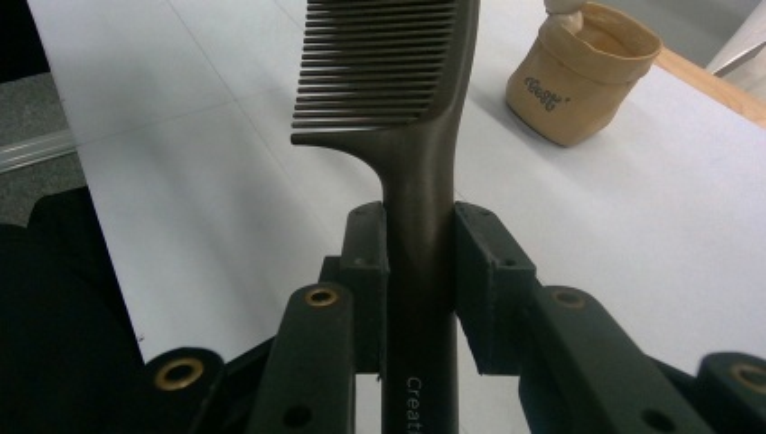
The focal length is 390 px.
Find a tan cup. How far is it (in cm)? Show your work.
Pixel: (579, 76)
Endpoints: (534, 45), (622, 98)
Size in the image = sqrt((622 - 534)^2 + (98 - 45)^2) = 103 px
True size ≈ 7.2 cm
Distance from the camera = focal length * true size / size in the image = 390 * 7.2 / 103 = 27.3 cm
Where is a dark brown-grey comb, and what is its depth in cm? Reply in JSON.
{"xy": [412, 109], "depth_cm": 8.8}
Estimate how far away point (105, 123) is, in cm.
26.9
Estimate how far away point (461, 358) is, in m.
0.200
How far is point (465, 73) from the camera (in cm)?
9.1
